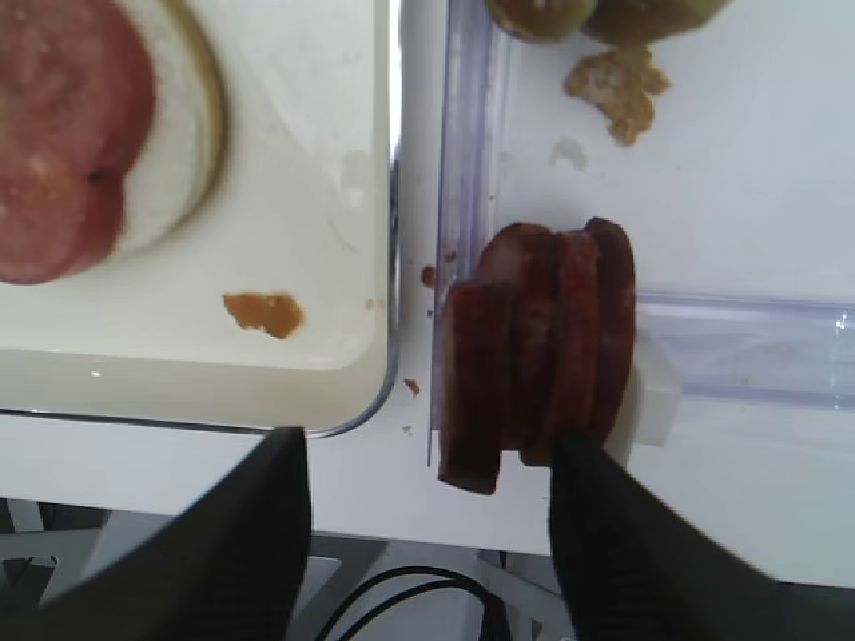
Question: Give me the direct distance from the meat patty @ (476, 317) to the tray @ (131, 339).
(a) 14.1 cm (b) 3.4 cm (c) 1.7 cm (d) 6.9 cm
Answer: (a)

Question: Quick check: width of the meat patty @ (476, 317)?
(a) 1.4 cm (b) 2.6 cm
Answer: (a)

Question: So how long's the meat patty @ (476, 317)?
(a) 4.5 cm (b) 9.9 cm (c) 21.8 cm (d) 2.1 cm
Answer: (a)

